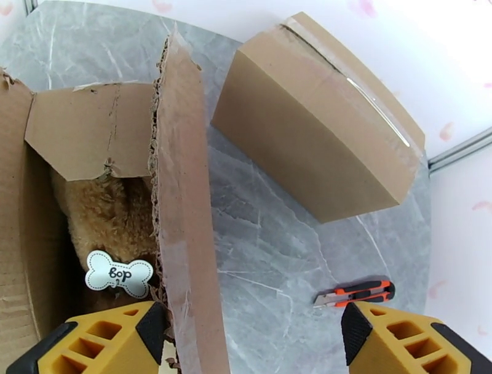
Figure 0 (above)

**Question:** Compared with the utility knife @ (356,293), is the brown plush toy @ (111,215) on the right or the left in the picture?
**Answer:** Left.

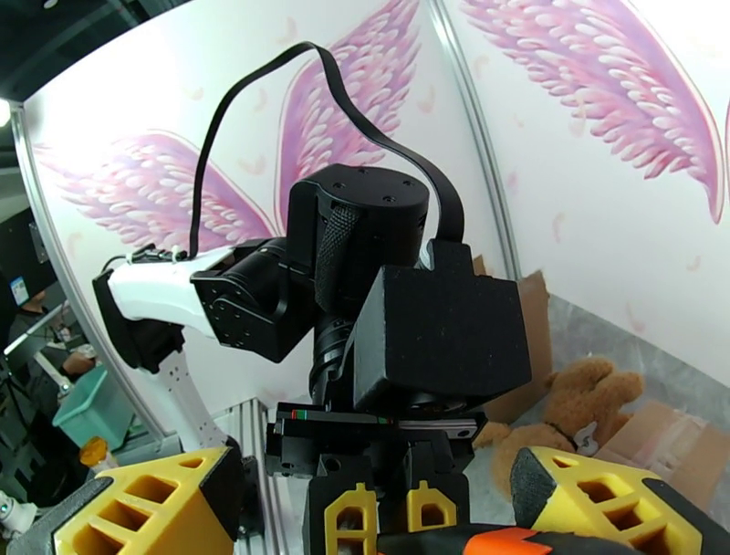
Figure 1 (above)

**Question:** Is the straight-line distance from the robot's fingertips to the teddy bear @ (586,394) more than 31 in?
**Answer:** No.

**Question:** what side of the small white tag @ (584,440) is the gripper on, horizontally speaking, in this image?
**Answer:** Left.

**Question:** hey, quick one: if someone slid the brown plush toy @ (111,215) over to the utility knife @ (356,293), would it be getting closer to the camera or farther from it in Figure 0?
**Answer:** Farther.

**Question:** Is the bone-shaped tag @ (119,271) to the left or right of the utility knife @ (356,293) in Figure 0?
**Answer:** Left.

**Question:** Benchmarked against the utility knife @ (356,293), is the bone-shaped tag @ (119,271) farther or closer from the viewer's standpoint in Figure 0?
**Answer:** Closer.

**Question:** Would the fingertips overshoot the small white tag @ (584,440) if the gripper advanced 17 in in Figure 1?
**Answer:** Yes.

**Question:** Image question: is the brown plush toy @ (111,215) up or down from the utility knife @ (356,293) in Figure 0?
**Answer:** Up.

